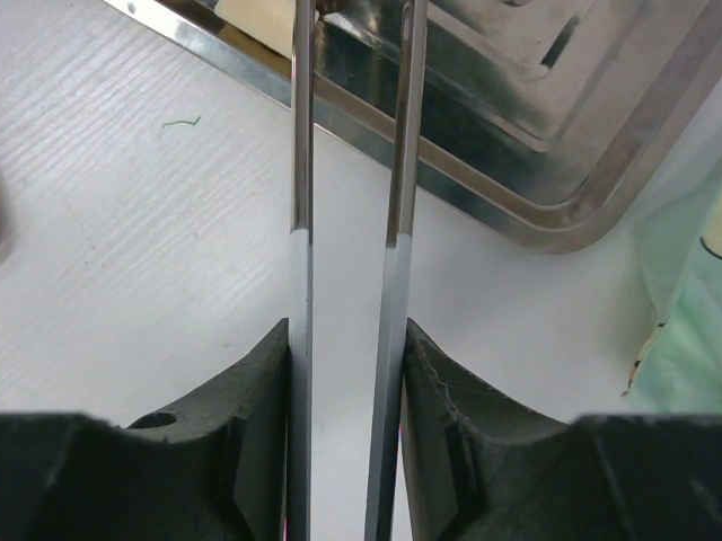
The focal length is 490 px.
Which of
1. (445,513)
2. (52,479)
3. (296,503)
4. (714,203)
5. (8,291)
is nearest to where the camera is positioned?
(52,479)

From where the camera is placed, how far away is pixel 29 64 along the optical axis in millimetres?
202

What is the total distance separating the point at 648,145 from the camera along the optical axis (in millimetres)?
217

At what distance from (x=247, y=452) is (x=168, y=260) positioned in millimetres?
173

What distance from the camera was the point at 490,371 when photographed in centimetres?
25.0

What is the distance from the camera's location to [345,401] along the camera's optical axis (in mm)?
250

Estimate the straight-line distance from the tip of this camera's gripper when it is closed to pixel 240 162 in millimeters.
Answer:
106

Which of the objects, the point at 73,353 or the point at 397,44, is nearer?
the point at 397,44

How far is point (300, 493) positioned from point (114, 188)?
163mm

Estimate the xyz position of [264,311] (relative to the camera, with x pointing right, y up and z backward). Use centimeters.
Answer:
(-4.7, -2.0, -23.5)

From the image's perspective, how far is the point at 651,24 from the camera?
0.212 metres

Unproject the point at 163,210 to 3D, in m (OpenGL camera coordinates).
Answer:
(-0.090, 0.027, -0.220)

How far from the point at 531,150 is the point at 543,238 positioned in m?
0.040

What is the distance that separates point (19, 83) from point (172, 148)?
68 millimetres

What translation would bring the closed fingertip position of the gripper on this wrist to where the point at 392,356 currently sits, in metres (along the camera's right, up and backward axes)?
(0.012, -0.005, 0.023)

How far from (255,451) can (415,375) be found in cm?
3.9

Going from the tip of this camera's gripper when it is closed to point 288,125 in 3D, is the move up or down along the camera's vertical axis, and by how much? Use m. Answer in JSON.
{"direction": "up", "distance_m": 0.081}

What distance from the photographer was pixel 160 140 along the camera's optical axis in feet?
0.698

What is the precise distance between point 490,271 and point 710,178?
0.340 ft

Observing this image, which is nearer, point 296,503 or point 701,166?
point 296,503

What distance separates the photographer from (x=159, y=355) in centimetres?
23.7

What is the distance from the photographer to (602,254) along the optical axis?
0.236 m

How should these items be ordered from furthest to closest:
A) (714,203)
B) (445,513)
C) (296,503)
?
(714,203) → (296,503) → (445,513)

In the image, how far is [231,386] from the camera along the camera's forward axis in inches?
3.57

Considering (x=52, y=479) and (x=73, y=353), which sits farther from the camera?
(x=73, y=353)

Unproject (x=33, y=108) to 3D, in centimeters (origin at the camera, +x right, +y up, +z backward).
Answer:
(-14.1, 7.0, -20.6)

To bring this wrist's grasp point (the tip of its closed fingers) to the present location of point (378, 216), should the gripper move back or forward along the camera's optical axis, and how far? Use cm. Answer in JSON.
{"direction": "forward", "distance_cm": 7.7}
